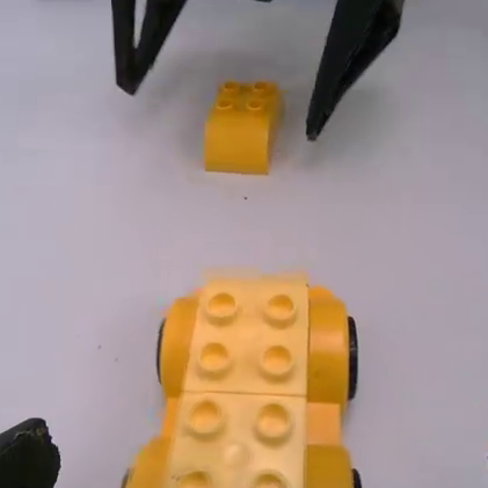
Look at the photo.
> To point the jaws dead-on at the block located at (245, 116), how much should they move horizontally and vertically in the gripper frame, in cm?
Move the gripper 1.2 cm left and 4.9 cm up.
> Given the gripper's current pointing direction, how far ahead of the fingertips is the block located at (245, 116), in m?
Still 0.159 m.
